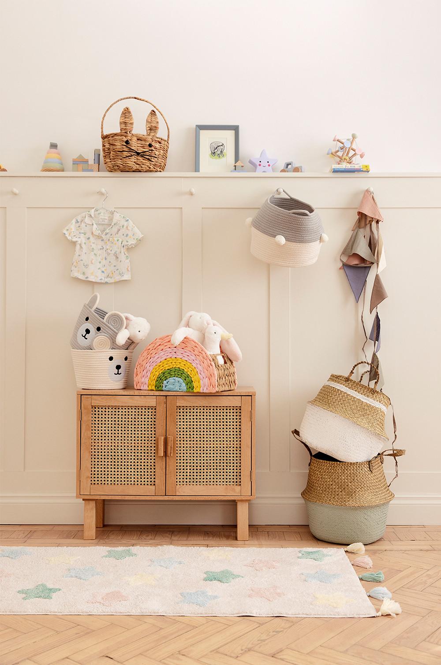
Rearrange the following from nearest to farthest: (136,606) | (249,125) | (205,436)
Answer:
(136,606), (205,436), (249,125)

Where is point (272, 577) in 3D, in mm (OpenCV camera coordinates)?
(191, 896, 2068)

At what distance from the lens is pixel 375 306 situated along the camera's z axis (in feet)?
9.01

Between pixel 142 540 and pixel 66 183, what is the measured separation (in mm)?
1757

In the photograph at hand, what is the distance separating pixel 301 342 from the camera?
9.27 feet

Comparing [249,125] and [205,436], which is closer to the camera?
[205,436]

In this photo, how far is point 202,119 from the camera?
2.97 m

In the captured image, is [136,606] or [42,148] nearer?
[136,606]

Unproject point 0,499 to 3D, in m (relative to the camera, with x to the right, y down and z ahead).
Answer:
(-1.09, 0.83, 2.80)

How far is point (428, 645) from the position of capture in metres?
1.61

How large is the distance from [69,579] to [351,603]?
3.27 ft

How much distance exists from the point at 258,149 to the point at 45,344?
4.88 feet

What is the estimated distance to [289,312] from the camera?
2.82 m

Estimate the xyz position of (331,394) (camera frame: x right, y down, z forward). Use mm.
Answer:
(495, 276, 2521)

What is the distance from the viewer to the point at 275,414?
111 inches

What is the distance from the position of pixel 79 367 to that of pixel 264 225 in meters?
1.06

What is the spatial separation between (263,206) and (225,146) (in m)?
0.54

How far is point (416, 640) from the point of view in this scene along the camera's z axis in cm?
164

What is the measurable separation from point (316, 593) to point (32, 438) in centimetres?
159

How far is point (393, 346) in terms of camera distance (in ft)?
9.24

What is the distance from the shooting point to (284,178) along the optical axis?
282cm

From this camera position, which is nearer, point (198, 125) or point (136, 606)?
point (136, 606)

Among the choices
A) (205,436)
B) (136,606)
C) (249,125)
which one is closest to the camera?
(136,606)
